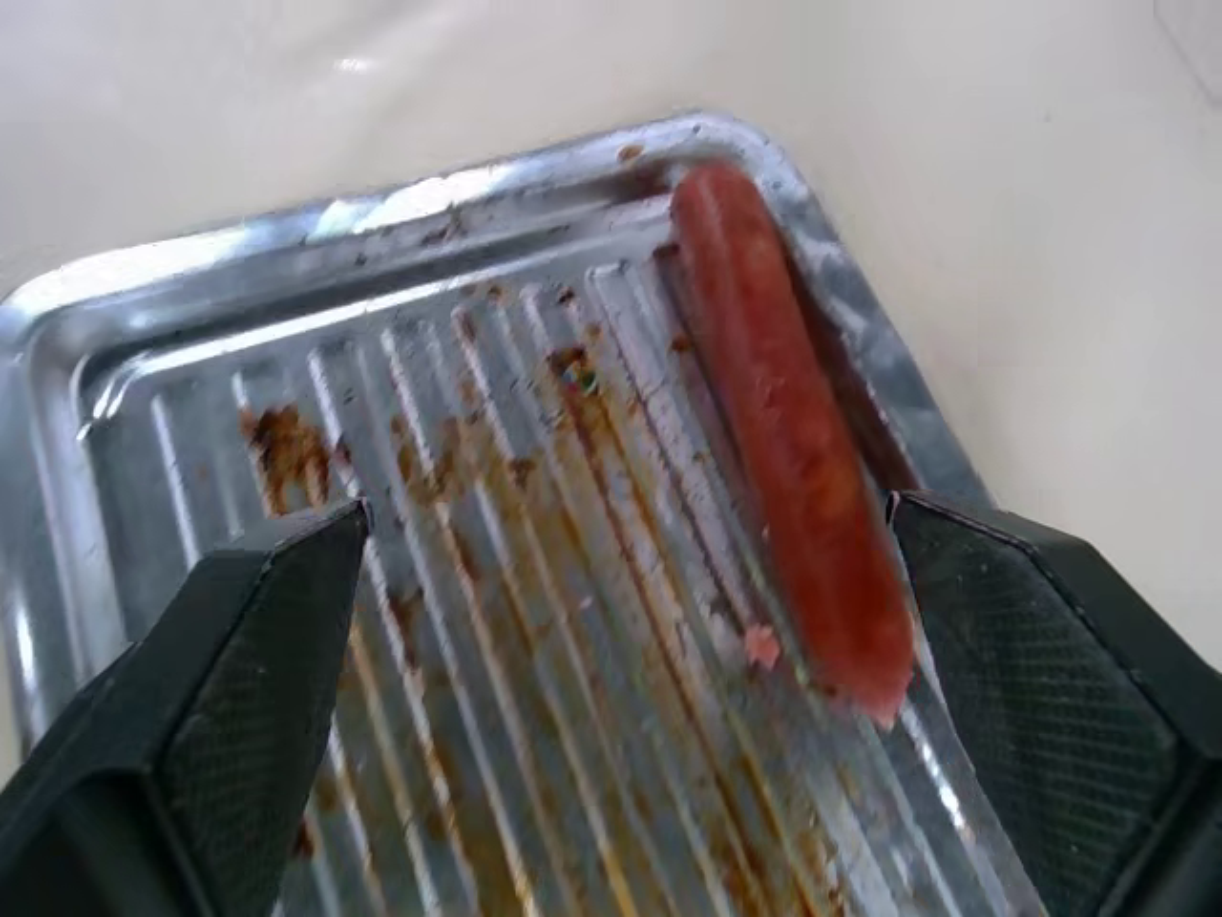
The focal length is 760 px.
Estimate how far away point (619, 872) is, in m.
0.122
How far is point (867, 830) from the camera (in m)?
0.128
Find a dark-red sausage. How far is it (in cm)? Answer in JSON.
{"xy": [791, 430], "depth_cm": 13.3}
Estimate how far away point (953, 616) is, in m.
0.085
